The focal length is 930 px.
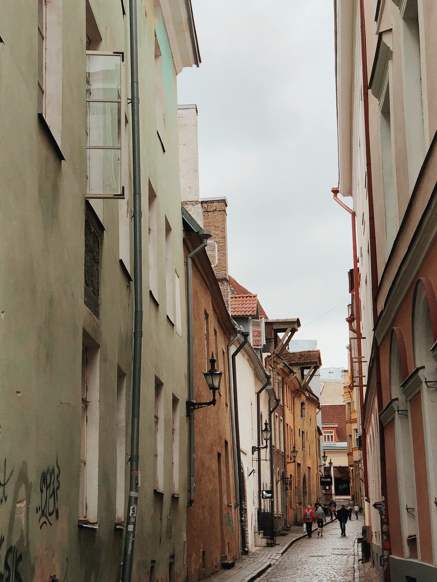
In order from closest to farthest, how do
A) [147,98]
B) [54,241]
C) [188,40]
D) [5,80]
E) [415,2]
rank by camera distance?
[5,80], [54,241], [415,2], [147,98], [188,40]

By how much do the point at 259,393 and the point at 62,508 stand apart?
28095 mm

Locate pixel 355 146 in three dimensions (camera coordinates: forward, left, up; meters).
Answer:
(25.04, -3.70, 3.91)

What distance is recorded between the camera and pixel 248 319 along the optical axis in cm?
3575

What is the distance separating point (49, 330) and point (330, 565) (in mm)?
18734

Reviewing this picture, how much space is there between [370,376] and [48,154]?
1337cm

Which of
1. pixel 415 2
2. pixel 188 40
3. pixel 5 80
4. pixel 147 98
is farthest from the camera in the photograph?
pixel 188 40

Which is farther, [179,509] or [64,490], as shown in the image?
[179,509]

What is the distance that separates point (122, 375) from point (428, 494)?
4.22 metres

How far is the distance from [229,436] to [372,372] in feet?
28.7

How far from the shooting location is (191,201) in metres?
25.1

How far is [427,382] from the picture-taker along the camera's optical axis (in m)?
10.0

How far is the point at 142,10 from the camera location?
15.5 m

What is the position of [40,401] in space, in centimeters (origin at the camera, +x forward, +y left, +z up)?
(752, 145, -90)

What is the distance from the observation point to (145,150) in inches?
593

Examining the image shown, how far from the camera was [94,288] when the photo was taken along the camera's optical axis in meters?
10.5

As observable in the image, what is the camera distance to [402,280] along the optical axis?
36.2ft

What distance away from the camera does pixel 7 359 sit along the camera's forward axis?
651cm

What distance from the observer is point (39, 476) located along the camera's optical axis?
24.5ft

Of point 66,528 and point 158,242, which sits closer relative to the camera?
point 66,528

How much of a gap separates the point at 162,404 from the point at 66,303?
745 cm

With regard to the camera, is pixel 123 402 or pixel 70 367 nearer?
pixel 70 367

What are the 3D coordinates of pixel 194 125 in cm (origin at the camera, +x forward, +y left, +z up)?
(2522, 67, 453)
